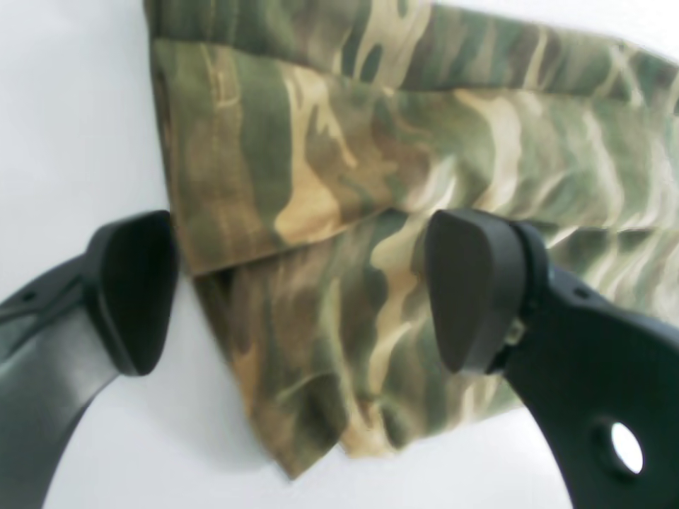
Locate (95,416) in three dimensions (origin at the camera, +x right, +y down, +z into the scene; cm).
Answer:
(-7.2, 4.8, 10.7)

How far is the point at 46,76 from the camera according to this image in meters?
0.094

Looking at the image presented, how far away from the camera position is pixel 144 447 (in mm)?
115

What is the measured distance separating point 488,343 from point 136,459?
0.361 ft

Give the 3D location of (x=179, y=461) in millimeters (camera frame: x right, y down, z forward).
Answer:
(-53, 68, 121)

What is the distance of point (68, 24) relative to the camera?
96 millimetres

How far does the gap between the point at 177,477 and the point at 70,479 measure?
3.1 centimetres

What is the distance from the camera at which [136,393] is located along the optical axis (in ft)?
0.369

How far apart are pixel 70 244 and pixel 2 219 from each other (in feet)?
0.053

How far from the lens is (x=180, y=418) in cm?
12.0

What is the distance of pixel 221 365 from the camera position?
125mm

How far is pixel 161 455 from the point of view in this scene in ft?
0.389

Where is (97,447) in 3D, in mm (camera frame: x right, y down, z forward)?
(-72, 58, 108)

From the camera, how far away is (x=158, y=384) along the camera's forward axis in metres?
0.116

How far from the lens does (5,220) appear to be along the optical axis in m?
0.092
